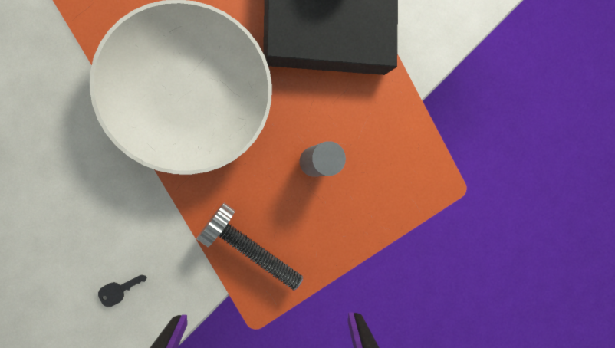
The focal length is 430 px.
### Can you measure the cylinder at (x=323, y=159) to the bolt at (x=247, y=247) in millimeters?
99

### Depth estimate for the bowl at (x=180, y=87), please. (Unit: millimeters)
375

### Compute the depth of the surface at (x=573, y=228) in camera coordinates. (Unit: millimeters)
1433

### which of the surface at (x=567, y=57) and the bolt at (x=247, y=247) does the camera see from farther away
surface at (x=567, y=57)

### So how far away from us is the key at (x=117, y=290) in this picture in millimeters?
362

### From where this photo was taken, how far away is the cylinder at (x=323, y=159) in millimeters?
351

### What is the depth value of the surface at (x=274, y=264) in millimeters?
367

